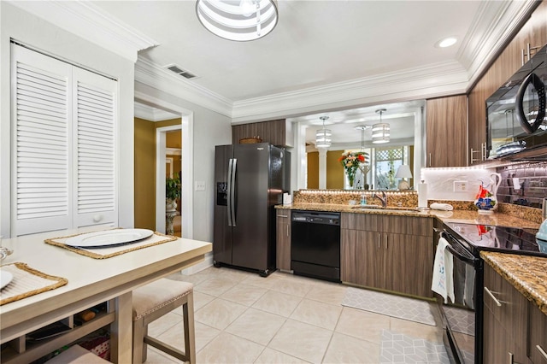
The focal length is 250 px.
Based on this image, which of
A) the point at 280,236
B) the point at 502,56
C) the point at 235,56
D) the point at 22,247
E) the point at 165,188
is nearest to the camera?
the point at 22,247

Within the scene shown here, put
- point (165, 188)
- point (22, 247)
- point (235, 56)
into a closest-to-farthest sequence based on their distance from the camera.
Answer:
point (22, 247), point (235, 56), point (165, 188)

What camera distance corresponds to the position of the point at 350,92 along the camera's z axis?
3268mm

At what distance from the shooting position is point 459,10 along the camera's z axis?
1.93 metres

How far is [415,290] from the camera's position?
8.68ft

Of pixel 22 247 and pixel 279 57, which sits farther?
pixel 279 57

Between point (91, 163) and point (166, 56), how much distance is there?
4.61ft

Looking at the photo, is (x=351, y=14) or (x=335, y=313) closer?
(x=351, y=14)

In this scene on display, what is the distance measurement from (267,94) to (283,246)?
7.33 ft

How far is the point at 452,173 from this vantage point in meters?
2.97

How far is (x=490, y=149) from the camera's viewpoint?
2031 millimetres

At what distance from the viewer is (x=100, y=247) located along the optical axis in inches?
41.9

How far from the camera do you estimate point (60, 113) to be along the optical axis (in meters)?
1.82

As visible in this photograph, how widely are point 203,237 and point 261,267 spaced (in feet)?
3.15

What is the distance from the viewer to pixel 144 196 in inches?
177

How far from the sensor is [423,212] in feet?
9.07

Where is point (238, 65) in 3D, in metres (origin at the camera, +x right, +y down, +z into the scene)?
(-0.39, -1.33, 2.83)

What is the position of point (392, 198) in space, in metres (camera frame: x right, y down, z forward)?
(1.59, 0.22, 3.31)

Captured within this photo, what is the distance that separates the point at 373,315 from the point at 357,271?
0.61 metres

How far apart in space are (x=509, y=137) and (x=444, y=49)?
1.29 m

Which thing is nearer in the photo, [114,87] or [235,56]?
[114,87]

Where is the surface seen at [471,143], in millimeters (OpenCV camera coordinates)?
(2055, -395, 2576)

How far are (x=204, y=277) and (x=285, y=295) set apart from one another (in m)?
1.16
